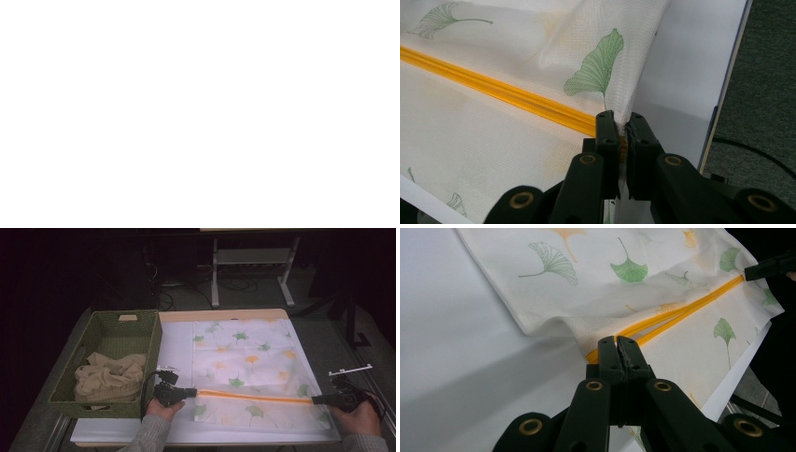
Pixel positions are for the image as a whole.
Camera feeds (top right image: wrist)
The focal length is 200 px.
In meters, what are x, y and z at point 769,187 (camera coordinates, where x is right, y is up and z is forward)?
(0.539, -0.237, 0.633)

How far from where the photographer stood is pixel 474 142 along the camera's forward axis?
0.151 metres

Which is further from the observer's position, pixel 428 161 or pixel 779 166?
pixel 779 166

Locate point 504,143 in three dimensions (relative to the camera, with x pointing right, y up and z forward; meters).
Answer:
(-0.064, -0.022, 0.139)

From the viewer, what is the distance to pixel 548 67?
13.5 centimetres

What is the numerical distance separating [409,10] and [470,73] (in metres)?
0.114

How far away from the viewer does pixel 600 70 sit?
11.5 cm

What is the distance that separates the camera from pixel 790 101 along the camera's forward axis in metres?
0.649

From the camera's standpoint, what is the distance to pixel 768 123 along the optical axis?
25.85 inches

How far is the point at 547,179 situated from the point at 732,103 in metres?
0.757

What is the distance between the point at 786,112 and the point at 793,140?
9.0 cm

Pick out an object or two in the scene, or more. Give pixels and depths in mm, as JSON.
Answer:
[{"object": "zipper", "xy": [494, 89], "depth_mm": 146}]

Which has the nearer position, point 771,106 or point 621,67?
point 621,67

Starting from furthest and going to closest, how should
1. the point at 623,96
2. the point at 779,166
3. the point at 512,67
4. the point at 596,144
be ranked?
the point at 779,166
the point at 512,67
the point at 623,96
the point at 596,144

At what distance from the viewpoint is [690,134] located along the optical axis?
0.117m

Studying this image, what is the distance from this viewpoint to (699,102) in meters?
0.118

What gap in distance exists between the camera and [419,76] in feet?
0.586

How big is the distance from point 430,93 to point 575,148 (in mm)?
146
